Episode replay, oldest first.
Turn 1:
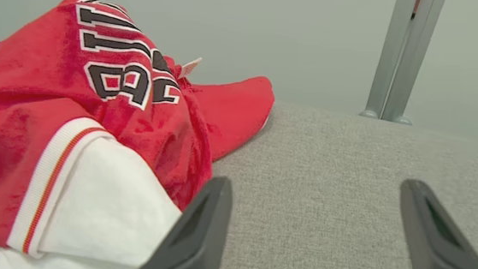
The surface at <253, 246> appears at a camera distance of 259 mm.
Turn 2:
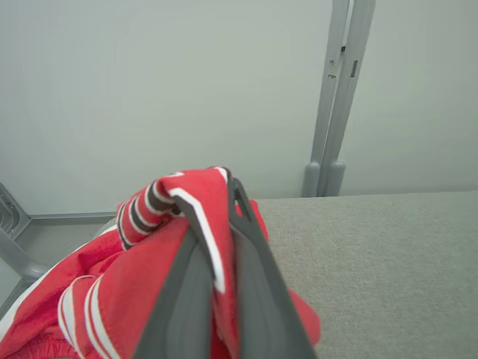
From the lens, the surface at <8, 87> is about 532 mm away.
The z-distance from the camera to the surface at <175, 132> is 621 mm.
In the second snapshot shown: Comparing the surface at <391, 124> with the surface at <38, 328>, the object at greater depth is the surface at <391, 124>.
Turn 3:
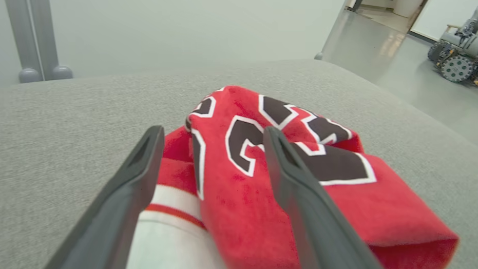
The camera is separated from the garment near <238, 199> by 112 mm.
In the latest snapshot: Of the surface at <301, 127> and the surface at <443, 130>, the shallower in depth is the surface at <301, 127>.
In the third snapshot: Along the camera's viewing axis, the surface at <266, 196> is 121 mm out.
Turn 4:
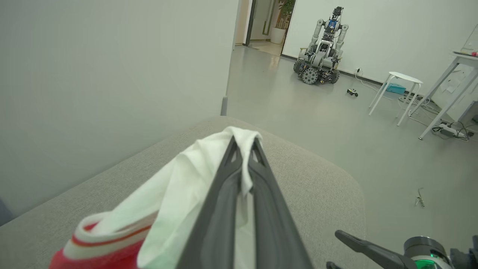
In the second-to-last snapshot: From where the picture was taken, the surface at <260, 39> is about 839 mm away.
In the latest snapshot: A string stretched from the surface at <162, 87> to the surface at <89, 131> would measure 285 mm.
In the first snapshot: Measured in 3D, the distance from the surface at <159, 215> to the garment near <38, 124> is 83 mm.
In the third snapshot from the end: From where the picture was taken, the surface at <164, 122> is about 605 mm away.
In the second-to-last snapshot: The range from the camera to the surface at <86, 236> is 58 mm.
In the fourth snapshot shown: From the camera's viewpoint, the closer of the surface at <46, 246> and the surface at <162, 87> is the surface at <46, 246>.
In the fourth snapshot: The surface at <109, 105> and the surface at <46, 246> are 436 mm apart.
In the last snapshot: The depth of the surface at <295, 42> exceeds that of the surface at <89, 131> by 2775 mm.
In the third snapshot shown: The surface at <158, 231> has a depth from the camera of 114 mm.
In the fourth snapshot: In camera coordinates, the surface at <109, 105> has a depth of 565 mm.
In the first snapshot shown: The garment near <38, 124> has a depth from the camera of 235 mm.
